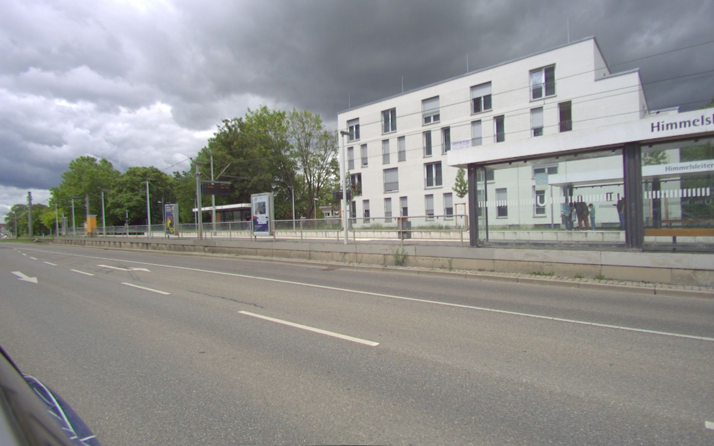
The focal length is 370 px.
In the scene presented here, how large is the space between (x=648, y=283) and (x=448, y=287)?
13.2 feet

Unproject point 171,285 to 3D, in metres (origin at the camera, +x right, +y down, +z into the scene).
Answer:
(-5.24, 1.81, 10.80)

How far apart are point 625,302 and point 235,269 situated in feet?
41.7

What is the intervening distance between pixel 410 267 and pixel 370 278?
135 centimetres

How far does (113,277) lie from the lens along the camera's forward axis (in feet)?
43.7

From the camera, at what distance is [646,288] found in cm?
753

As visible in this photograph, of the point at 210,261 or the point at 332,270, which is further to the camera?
the point at 210,261

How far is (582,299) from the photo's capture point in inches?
288

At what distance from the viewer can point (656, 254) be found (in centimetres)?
791

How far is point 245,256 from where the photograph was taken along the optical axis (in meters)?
17.3

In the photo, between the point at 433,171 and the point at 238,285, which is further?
the point at 433,171

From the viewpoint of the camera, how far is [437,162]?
35.0 m

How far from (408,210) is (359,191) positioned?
22.7 feet

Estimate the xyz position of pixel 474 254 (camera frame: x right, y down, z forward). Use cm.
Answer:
(335, 87, 1009)

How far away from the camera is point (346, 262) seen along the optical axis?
520 inches

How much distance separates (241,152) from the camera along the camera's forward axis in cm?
4470

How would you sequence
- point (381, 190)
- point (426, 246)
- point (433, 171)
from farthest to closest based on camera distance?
1. point (381, 190)
2. point (433, 171)
3. point (426, 246)

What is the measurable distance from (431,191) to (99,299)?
3059cm

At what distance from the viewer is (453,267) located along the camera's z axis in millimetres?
10468

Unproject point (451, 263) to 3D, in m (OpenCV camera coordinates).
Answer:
(2.84, 1.15, 10.53)

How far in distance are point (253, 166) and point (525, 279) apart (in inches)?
1509

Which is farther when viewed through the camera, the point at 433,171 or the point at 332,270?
the point at 433,171

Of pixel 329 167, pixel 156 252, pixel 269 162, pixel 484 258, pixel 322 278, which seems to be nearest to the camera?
pixel 484 258
